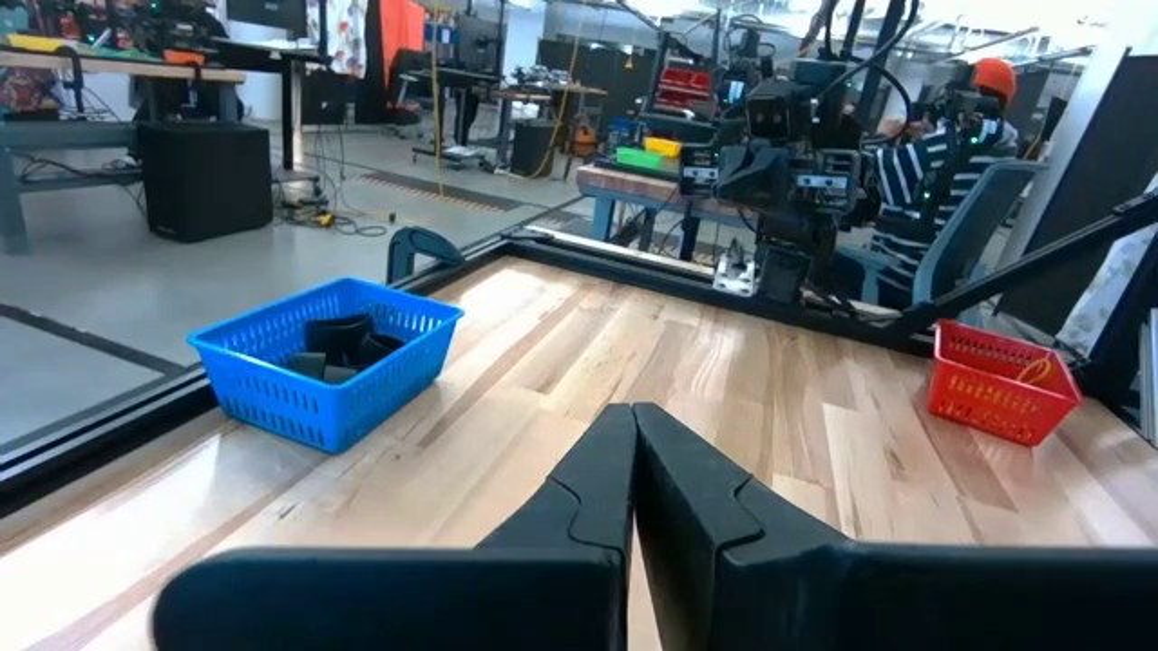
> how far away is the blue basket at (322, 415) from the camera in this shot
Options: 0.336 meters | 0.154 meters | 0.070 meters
0.336 meters
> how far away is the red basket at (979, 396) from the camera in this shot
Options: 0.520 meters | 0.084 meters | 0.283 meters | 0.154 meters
0.520 meters
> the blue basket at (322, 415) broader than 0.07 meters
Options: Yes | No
Yes
